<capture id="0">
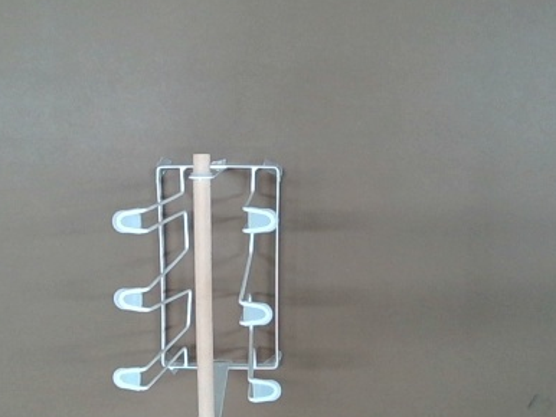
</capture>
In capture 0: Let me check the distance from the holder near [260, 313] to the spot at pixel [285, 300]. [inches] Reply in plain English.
It's about 6.5 inches.
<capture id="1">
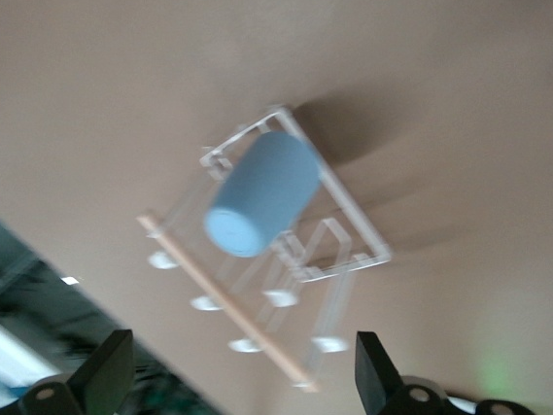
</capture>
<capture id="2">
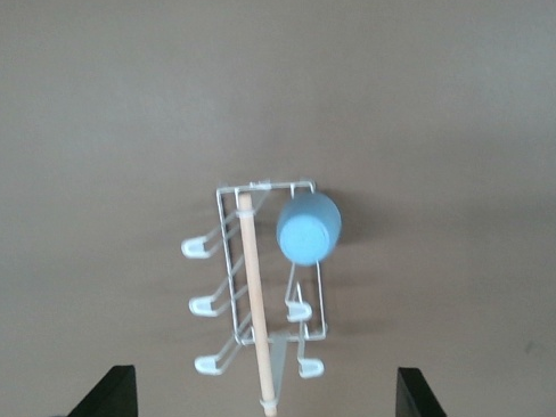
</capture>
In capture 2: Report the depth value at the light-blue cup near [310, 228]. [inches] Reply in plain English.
It's roughly 17.8 inches from the lens.
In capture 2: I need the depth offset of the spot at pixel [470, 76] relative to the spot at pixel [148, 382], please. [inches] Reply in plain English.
I'd say -5.0 inches.
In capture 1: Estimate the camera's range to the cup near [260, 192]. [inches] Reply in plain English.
Approximately 11.9 inches.
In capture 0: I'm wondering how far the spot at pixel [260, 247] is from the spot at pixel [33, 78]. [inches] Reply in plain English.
It's about 12.0 inches.
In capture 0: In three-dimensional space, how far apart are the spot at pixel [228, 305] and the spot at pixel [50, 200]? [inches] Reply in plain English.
Straight line: 9.1 inches.
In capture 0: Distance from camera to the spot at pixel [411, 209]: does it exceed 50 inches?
No.
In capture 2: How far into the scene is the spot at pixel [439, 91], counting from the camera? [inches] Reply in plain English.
Roughly 22.4 inches from the viewpoint.
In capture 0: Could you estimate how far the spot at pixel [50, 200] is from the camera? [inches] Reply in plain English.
Roughly 24.0 inches from the viewpoint.
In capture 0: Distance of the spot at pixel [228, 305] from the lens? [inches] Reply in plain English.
That's 24.6 inches.
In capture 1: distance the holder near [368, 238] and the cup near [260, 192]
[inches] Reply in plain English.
8.4 inches
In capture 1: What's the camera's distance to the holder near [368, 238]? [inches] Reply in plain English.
About 18.4 inches from the camera.
